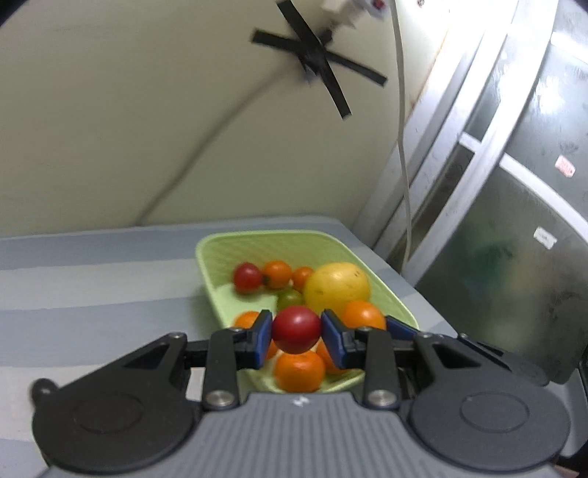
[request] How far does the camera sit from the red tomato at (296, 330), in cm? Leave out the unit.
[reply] 13
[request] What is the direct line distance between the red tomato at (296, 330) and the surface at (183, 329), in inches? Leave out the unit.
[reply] 5
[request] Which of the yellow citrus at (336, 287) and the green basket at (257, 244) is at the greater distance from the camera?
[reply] green basket
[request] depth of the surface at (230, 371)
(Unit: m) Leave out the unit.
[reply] 0.07
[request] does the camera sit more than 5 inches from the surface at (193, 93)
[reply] Yes
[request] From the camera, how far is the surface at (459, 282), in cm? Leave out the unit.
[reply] 43
